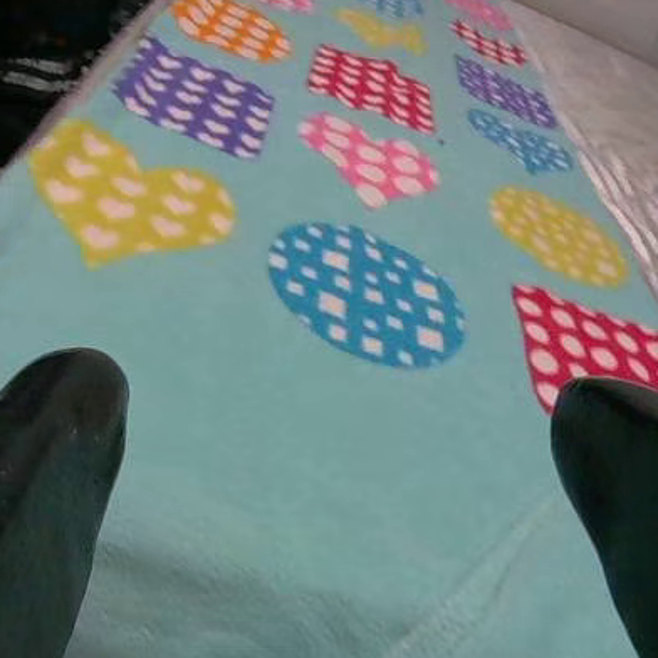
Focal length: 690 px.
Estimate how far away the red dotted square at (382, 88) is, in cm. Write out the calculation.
Actual size ≈ 12.7 cm
Opposite edges: (313, 64), (430, 105)
Size in pixels = √((430 - 313)² + (105 - 64)²) = 124 px
Depth = focal length · actual size / size in pixels = 690 · 12.7 / 124 = 70.7 cm
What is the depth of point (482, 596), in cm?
28.5
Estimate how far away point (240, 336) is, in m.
0.350
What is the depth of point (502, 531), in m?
0.319
